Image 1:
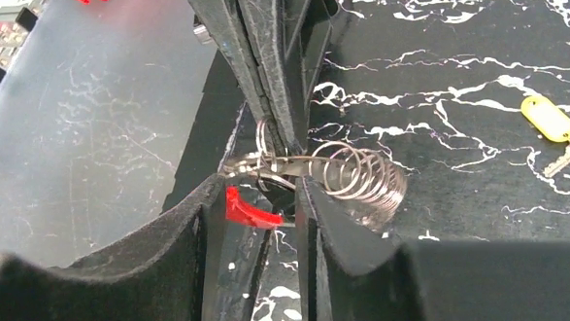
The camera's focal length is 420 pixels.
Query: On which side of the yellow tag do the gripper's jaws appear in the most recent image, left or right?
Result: left
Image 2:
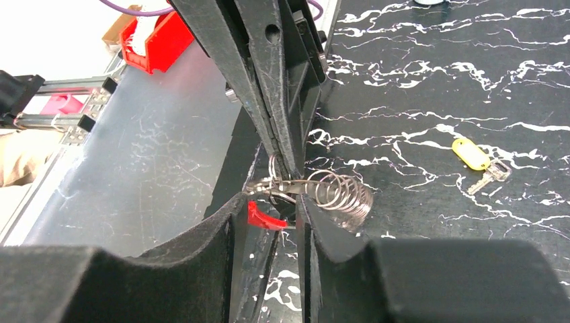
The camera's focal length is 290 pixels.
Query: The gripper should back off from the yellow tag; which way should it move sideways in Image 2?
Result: left
